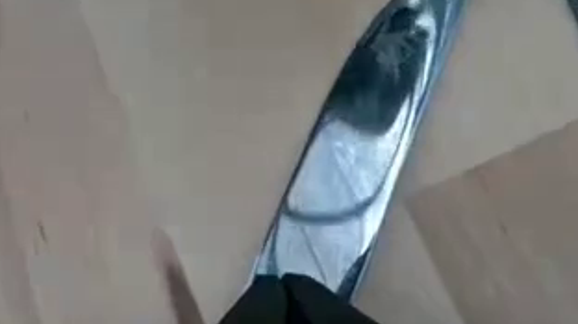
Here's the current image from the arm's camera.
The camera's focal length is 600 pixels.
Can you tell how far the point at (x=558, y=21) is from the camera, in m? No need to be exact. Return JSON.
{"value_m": 0.10}
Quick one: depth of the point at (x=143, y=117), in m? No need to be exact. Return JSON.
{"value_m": 0.11}
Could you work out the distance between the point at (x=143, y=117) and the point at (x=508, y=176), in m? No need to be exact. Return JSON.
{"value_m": 0.06}
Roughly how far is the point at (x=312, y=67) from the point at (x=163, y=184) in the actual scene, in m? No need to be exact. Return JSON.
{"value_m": 0.03}
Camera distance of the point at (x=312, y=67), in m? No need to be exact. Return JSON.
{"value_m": 0.11}
